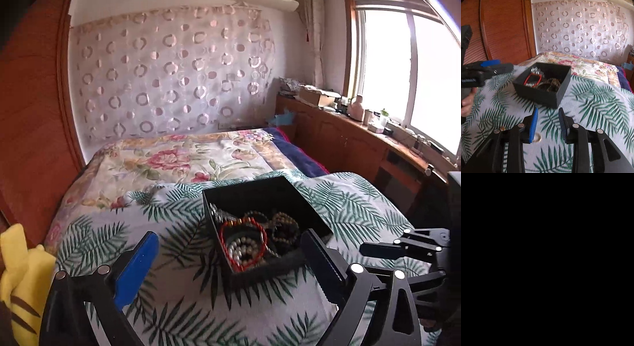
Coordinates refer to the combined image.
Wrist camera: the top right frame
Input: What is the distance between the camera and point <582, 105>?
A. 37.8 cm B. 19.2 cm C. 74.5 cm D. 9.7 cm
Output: B
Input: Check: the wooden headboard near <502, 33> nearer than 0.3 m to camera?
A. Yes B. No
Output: B
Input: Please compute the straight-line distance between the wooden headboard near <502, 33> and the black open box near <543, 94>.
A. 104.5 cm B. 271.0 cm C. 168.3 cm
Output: A
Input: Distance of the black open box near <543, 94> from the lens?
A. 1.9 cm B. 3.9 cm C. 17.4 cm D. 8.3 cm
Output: C
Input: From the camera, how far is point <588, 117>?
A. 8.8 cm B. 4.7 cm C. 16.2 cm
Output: C
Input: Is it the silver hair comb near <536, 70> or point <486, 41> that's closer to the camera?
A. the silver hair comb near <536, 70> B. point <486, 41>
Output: A
